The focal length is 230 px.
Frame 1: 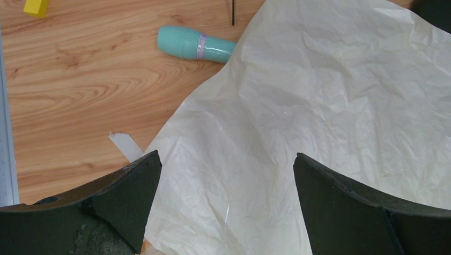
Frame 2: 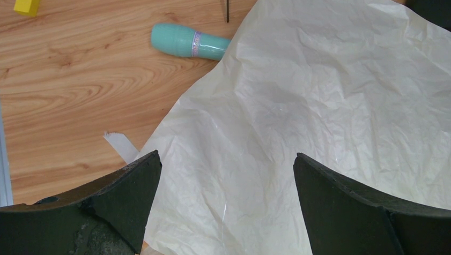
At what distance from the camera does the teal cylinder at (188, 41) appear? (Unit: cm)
32.9
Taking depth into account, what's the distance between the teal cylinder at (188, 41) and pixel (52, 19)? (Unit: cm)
23.6
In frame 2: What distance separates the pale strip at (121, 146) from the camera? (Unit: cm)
35.2
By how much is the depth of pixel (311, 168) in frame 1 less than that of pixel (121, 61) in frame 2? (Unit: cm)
24.9
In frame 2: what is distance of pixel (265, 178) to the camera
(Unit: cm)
33.7
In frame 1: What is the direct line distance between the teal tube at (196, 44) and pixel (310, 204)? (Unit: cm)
28.1
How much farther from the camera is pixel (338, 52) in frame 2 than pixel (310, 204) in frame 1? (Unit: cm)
23.7
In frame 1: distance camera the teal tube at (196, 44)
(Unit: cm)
33.3
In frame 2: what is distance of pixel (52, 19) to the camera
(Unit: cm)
37.4
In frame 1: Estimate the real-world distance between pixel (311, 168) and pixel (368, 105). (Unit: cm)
29.7
